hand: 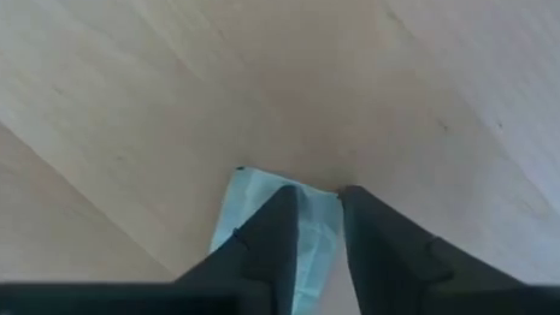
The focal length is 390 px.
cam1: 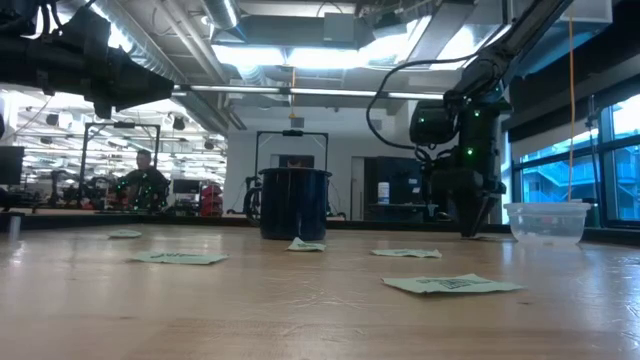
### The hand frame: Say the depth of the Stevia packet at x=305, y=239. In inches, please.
4.0 inches

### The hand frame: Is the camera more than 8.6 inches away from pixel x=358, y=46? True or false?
false

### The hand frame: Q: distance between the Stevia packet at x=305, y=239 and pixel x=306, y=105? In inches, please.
1.4 inches

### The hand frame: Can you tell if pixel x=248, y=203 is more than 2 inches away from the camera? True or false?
true

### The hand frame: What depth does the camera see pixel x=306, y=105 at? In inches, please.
3.7 inches

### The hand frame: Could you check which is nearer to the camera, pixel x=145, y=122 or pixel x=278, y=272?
pixel x=278, y=272

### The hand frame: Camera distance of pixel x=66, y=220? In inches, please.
4.0 inches

